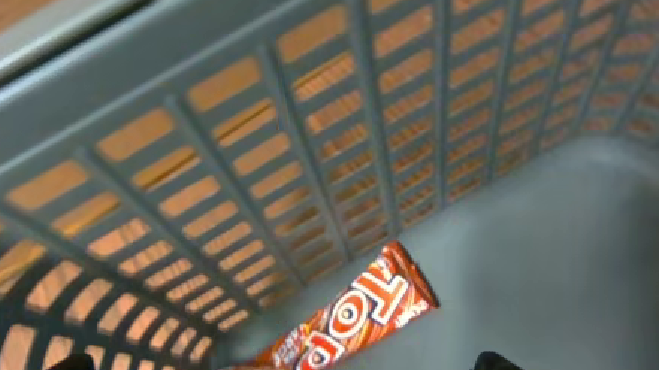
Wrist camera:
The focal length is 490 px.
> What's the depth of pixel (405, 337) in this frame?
12.6 in.
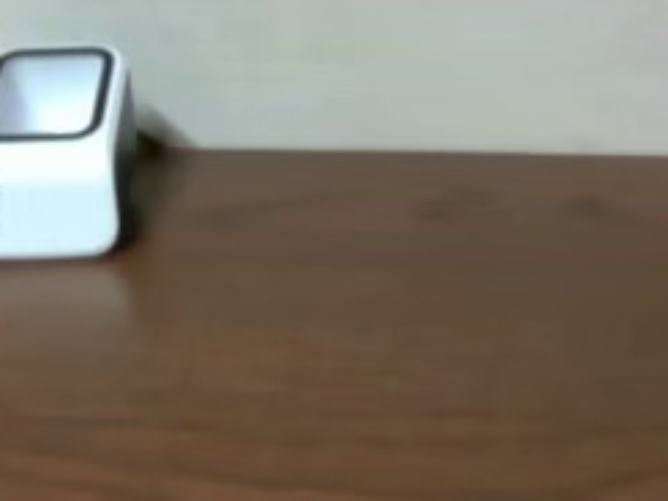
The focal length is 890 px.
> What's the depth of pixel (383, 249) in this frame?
19.5 in.
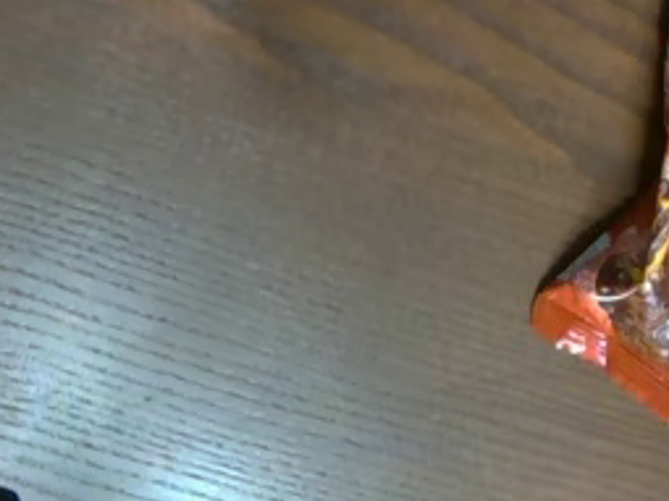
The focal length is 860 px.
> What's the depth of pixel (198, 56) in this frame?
8.9 in.
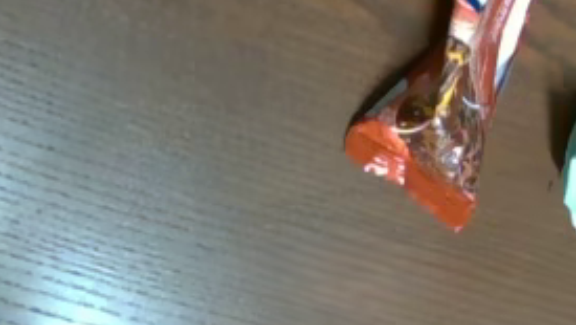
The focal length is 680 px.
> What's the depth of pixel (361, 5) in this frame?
9.4 in.
